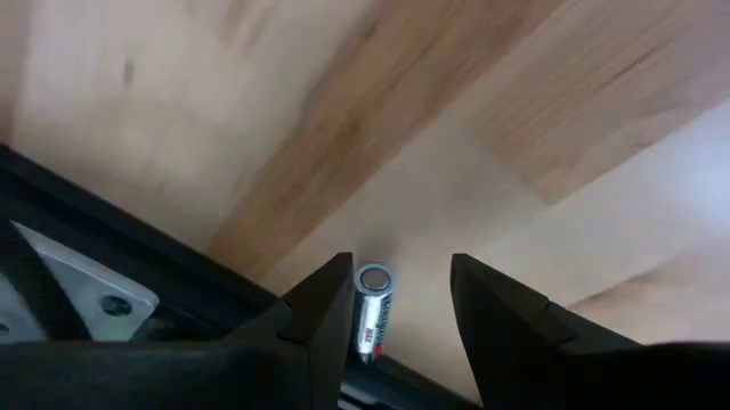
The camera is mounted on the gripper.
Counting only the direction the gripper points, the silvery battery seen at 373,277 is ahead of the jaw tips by 1.8 centimetres.
